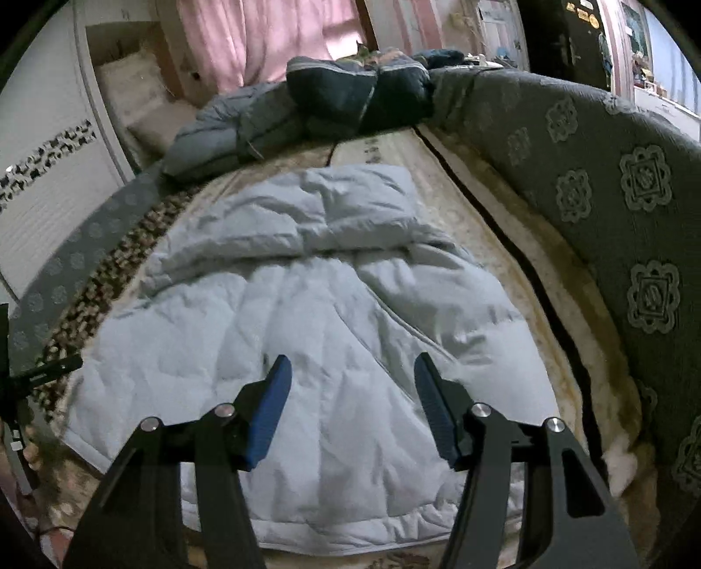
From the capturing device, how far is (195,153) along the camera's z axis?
1.031 meters

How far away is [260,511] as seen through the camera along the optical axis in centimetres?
12.9

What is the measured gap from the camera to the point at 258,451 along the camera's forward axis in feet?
0.219

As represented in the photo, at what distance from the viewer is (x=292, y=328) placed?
0.259 metres

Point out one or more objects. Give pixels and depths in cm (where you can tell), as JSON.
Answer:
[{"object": "bed", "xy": [517, 244], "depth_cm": 30.6}, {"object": "pink curtain", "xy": [280, 39]}, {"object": "padded coat", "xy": [306, 306], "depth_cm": 28.0}]

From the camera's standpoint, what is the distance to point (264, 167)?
3.028ft

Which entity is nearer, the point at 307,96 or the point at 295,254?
the point at 295,254

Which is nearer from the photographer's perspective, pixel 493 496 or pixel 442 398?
pixel 493 496

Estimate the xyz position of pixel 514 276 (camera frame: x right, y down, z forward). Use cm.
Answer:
(19.2, -1.4, 27.8)

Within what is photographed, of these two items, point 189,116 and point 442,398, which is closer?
point 442,398

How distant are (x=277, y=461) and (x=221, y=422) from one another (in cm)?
12.2

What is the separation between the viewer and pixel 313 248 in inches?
13.16

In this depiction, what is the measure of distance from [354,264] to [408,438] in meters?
0.213

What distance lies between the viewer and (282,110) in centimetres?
94.0

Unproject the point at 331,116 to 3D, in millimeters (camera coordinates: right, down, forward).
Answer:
(-74, -639, 851)

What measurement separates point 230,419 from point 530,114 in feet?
1.755

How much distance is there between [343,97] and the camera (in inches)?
31.70

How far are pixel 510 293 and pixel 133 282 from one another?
83.3 centimetres
